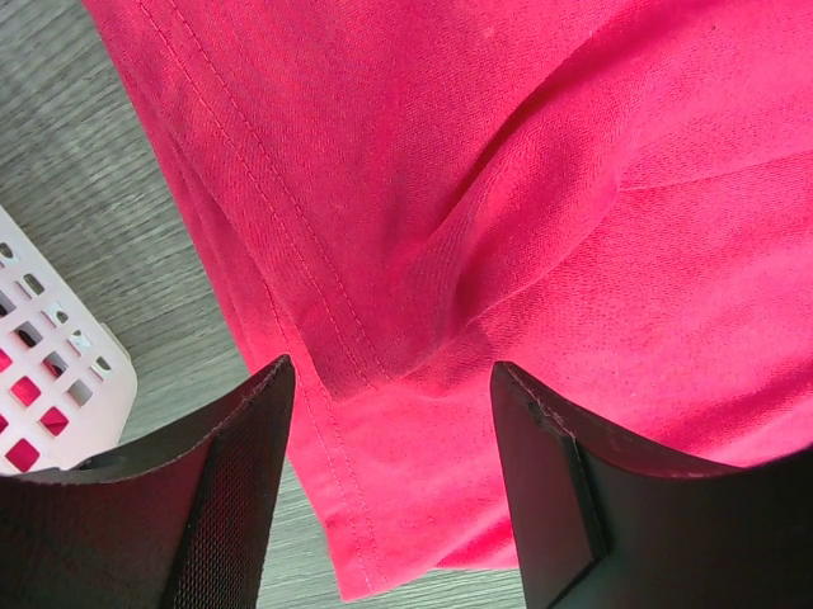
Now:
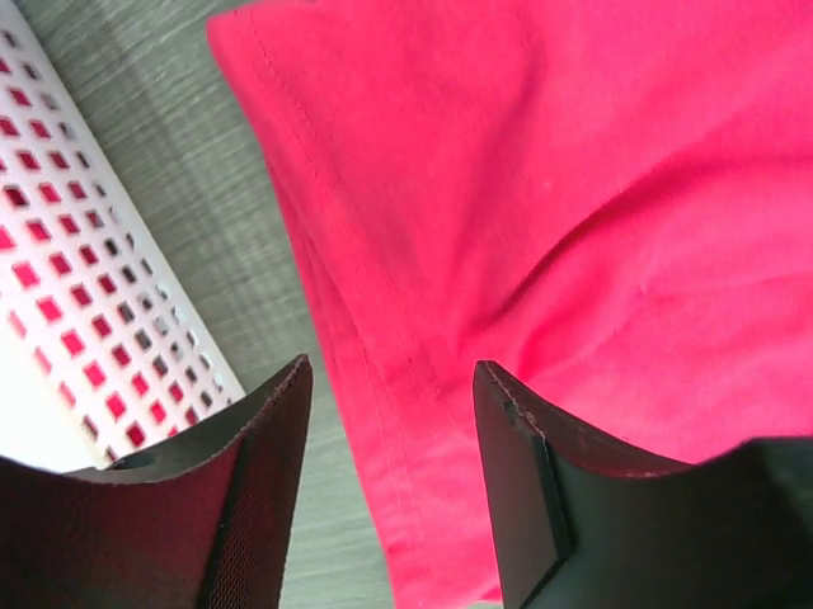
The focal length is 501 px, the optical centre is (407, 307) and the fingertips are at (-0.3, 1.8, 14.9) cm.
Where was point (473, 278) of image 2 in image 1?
[395, 178]
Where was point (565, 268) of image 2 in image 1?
[518, 153]
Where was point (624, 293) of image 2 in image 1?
[594, 187]
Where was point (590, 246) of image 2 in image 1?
[550, 119]
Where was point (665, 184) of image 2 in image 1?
[649, 24]
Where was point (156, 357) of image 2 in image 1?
out of view
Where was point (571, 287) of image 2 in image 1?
[525, 180]
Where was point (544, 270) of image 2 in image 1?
[490, 159]
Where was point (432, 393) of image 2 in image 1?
[356, 337]
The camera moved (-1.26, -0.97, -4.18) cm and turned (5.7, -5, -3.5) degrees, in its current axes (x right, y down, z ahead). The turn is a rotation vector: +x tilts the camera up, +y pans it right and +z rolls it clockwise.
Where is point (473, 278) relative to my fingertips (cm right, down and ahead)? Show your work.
In image 1: (395, 178)
Lens distortion: small
Corrected for the turn = (395, 178) rotated by (-5.7, 5, 3.5) degrees = (445, 231)
Parallax in y = 231 − 278 = -47 px
Pixels from centre = 231 − 307 = -76 px
Depth = (focal length × move down − pixels from centre × move ahead) ÷ parallax = (501 × (-0.97) − (-76) × (-4.18)) ÷ (-47) = (-485.97 − 317.68) ÷ (-47) = -803.65 ÷ (-47) = 17.1 cm
Right of the camera = (x − centre x) × depth ÷ focal length = (473 − 407) × 17.1 ÷ 501 = 2.3 cm
Down from the camera = (y − centre y) × depth ÷ focal length = (278 − 307) × 17.1 ÷ 501 = -1.0 cm
Offset = (right, down, depth) − fingertips = (2.3, -1.0, 17.1) − (-0.3, 1.8, 14.9) = (2.6, -2.8, 2.2) cm
Between the fingers? no
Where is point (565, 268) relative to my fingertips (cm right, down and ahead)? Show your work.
In image 1: (518, 153)
Lens distortion: small
Corrected for the turn = (518, 153) rotated by (-5.7, 5, 3.5) degrees = (569, 211)
Parallax in y = 211 − 268 = -57 px
Pixels from centre = 211 − 307 = -96 px
Depth = (focal length × move down − pixels from centre × move ahead) ÷ parallax = (501 × (-0.97) − (-96) × (-4.18)) ÷ (-57) = (-485.97 − 401.28) ÷ (-57) = -887.25 ÷ (-57) = 15.6 cm
Right of the camera = (x − centre x) × depth ÷ focal length = (565 − 407) × 15.6 ÷ 501 = 4.9 cm
Down from the camera = (y − centre y) × depth ÷ focal length = (268 − 307) × 15.6 ÷ 501 = -1.2 cm
Offset = (right, down, depth) − fingertips = (4.9, -1.2, 15.6) − (-0.3, 1.8, 14.9) = (5.2, -3.0, 0.7) cm
Between the fingers? no
